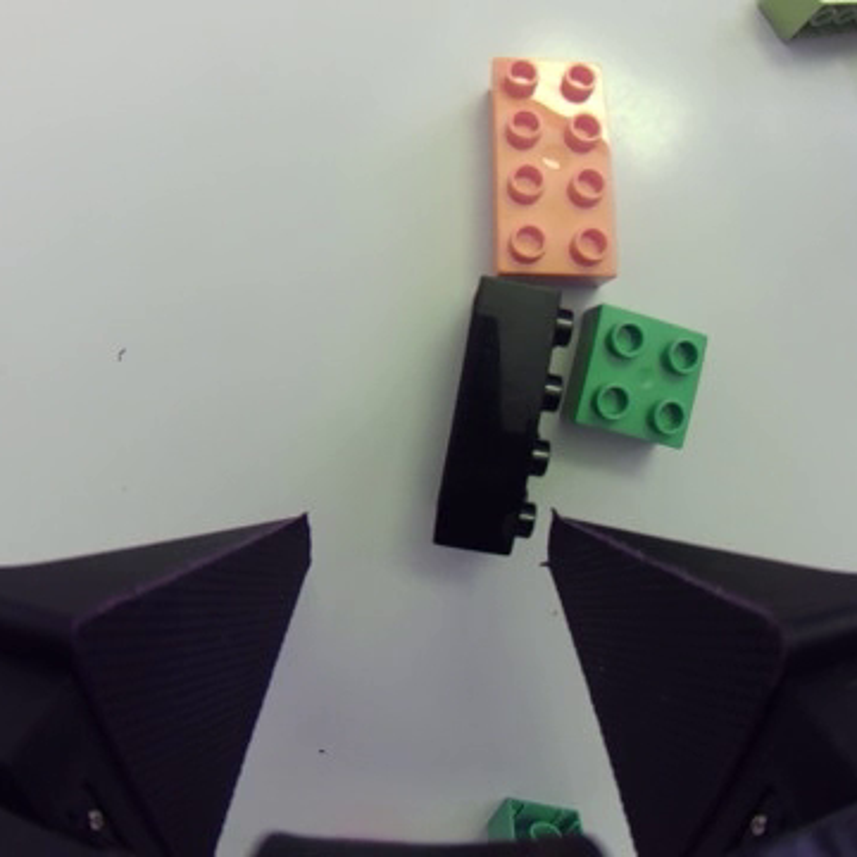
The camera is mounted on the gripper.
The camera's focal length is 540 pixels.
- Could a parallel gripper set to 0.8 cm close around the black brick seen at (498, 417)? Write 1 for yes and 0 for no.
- 0
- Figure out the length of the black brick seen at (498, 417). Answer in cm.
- ~6.3 cm
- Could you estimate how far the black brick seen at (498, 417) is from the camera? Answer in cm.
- ~12.3 cm
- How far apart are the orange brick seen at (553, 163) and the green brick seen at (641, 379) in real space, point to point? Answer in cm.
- ~6.0 cm
